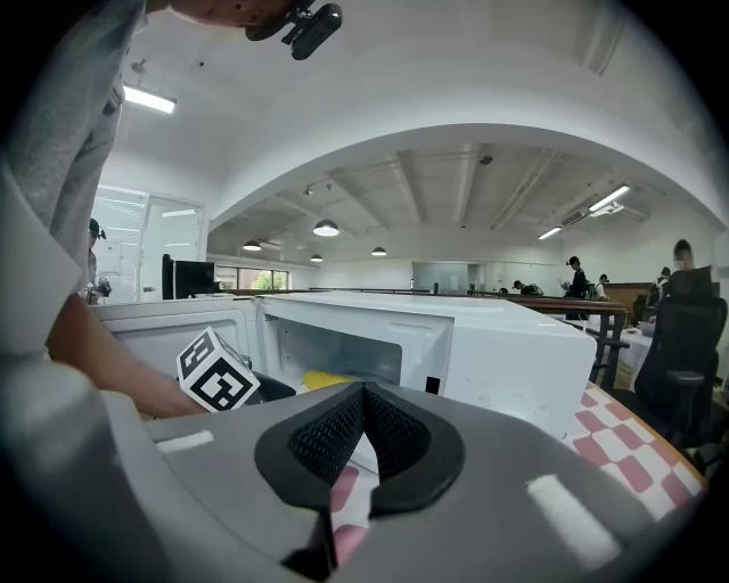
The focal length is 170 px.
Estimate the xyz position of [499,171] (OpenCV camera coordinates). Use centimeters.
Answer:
(265.1, -242.3, 243.6)

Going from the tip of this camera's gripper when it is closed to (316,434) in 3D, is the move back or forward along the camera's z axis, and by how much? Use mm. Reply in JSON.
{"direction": "back", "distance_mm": 46}

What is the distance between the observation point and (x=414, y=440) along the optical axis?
0.060 metres

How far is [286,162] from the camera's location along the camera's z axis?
4.727ft

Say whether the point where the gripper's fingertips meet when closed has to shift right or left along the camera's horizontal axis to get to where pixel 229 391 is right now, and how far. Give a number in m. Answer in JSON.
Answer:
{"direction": "left", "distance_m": 0.139}

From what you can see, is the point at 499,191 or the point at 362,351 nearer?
the point at 362,351

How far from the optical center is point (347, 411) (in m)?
0.083

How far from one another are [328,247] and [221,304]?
512.0cm

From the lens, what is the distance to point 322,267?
5.088 m

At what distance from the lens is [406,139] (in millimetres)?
1026

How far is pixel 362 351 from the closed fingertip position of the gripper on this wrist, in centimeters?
40.8

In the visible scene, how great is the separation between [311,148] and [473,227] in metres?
4.989

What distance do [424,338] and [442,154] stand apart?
353.6cm

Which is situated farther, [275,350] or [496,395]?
[275,350]

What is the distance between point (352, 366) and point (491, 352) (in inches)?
17.09

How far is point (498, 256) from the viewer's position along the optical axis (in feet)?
14.122

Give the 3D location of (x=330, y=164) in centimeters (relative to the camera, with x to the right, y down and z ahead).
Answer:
(-31.1, -118.8, 134.2)

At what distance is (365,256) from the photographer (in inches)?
197.16

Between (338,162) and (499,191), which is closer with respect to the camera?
(338,162)

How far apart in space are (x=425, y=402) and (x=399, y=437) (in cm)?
2.2

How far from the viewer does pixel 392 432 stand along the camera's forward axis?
7.4 cm

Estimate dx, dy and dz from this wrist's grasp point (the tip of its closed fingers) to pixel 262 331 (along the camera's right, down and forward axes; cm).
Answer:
(-19.4, 2.1, 19.9)

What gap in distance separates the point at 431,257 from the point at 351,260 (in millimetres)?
2337

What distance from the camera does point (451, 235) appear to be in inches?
183.00

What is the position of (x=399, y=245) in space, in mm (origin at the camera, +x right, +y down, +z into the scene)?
(1008, -1432, 4883)

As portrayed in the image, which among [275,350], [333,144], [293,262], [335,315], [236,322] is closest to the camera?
[335,315]

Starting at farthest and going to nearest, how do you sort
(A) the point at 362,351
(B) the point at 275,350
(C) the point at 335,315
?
(A) the point at 362,351 → (B) the point at 275,350 → (C) the point at 335,315
